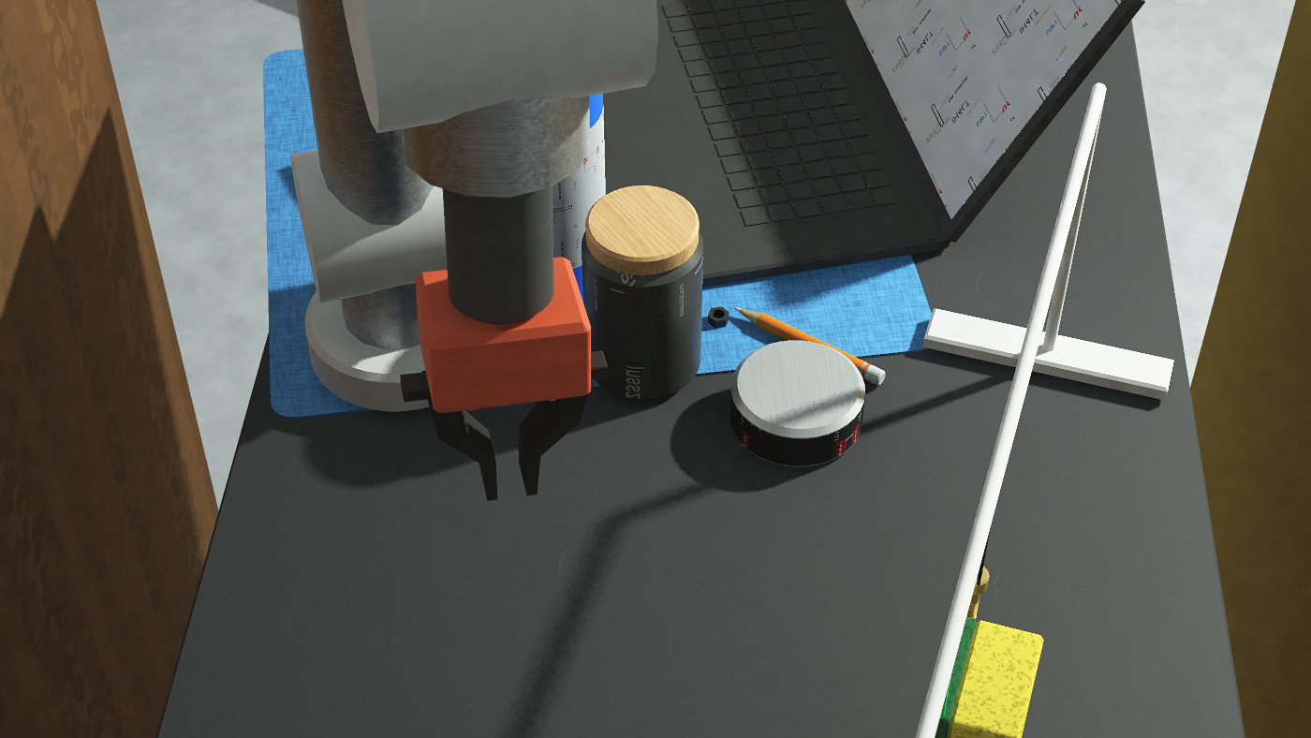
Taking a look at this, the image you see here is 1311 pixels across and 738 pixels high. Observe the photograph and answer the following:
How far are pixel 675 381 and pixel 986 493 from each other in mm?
378

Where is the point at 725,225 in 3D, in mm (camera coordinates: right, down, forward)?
(49, -100, 1424)

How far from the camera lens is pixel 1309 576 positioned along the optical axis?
157.5cm

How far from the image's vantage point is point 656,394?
1.316m

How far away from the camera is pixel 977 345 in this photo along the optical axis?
4.406ft

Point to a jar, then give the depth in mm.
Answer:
[644, 289], 1248 mm

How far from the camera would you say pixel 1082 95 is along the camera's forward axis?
154.6 cm

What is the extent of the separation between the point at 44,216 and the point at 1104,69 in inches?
33.78

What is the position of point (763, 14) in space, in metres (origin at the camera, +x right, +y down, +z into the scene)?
(0.084, -0.276, 1.594)

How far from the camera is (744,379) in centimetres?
129.2

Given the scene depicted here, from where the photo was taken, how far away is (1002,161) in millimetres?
1381

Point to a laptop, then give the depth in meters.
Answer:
(846,119), 1.503 meters

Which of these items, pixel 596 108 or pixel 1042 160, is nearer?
pixel 596 108

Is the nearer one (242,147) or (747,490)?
(747,490)

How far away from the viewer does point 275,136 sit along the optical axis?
1.511 metres

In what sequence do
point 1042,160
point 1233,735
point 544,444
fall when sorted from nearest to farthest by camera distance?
point 544,444 → point 1233,735 → point 1042,160

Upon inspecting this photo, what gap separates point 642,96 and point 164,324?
0.716 meters

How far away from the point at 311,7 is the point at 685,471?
378 mm

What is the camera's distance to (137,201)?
6.313 ft
